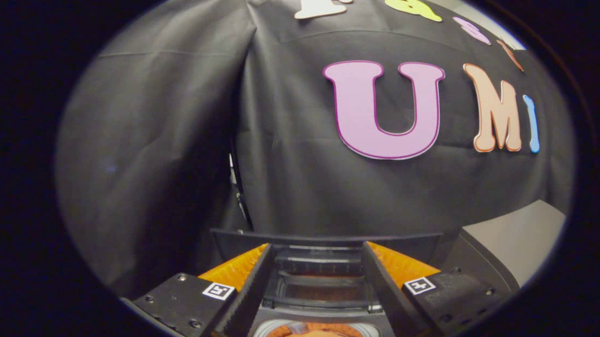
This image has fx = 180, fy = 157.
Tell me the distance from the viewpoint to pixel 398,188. 41.0 cm.
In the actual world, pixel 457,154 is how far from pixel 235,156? 58.0 cm.
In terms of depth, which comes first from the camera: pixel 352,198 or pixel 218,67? Pixel 218,67.
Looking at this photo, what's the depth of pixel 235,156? 42.6 cm.
